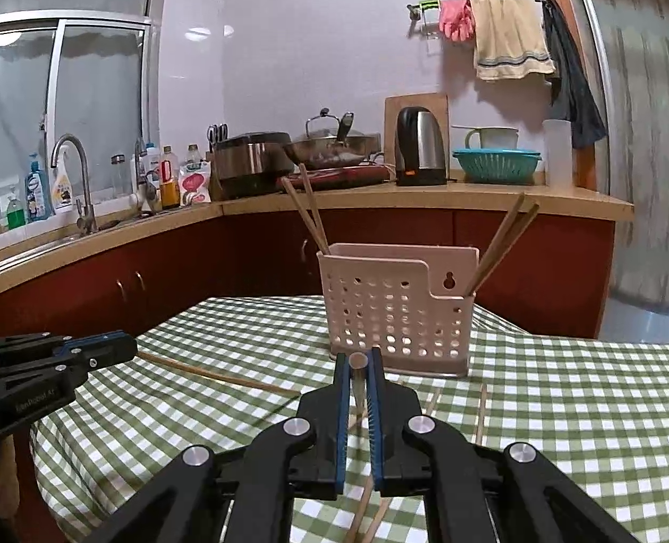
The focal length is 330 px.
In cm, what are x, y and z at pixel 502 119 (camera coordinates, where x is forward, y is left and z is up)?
(100.2, -61.4, 57.5)

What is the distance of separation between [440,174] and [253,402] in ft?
2.52

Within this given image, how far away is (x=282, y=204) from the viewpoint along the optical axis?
0.89 meters

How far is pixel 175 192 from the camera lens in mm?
1214

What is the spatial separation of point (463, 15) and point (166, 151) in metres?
1.29

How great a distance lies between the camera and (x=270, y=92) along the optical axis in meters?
1.45

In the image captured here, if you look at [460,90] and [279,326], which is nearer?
[279,326]

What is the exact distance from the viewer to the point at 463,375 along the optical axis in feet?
1.17

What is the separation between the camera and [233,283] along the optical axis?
3.596 feet

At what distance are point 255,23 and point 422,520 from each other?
2.03 m

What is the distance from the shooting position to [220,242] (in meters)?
1.04

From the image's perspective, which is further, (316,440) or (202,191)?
(202,191)

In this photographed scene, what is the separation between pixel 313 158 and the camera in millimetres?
1017

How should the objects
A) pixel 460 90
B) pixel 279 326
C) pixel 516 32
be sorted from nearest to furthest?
1. pixel 279 326
2. pixel 516 32
3. pixel 460 90

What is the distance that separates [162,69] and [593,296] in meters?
1.92

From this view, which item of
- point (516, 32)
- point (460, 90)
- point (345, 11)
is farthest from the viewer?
point (345, 11)

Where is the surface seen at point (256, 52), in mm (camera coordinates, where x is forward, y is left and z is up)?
(1427, 438, 1173)

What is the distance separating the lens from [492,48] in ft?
2.84

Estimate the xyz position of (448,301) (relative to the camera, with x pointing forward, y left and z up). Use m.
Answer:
(0.332, -0.121, -0.032)

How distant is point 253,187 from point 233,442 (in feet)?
3.18

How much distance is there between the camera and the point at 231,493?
6.1 cm

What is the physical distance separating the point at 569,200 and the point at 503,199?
0.14 m

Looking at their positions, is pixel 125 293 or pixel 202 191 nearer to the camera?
pixel 125 293
